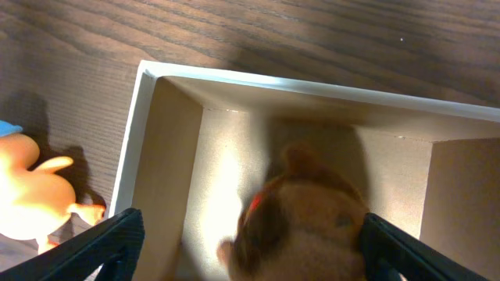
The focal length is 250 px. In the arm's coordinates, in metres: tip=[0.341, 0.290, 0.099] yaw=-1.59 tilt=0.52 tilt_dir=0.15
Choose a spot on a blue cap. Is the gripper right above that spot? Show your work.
Blue cap: pixel (14, 129)
Spot straight below the gripper: (260, 194)
Error right in the picture: about -0.195 m
Error up in the picture: about 0.049 m
Picture right, in the arm's axes = (cos(yaw), sin(yaw)) = (cos(-1.59), sin(-1.59)) = (-0.019, -1.000)
Picture up, in the arm's axes = (-sin(yaw), cos(yaw)) = (1.000, -0.019)
Move = error right * picture right + error up * picture up = -0.195 * (-0.019, -1.000) + 0.049 * (1.000, -0.019) = (0.053, 0.194) m
Goal = tip + move = (0.341, 0.290) + (0.053, 0.194) = (0.394, 0.484) m
Distance to move = sqrt(0.053^2 + 0.194^2) = 0.201 m
Lined up (within 0.02 m)? 0.201 >= 0.02, so no
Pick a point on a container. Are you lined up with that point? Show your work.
Container: pixel (410, 145)
Spot straight below the gripper: (260, 194)
Error right in the picture: about 0.115 m
Error up in the picture: about 0.039 m
Picture right, in the arm's axes = (cos(yaw), sin(yaw)) = (cos(-1.59), sin(-1.59)) = (-0.019, -1.000)
Picture up, in the arm's axes = (-sin(yaw), cos(yaw)) = (1.000, -0.019)
Move = error right * picture right + error up * picture up = 0.115 * (-0.019, -1.000) + 0.039 * (1.000, -0.019) = (0.037, -0.116) m
Goal = tip + move = (0.341, 0.290) + (0.037, -0.116) = (0.378, 0.174) m
Distance to move = sqrt(0.037^2 + (-0.116)^2) = 0.122 m
Lined up (within 0.02 m)? 0.122 >= 0.02, so no
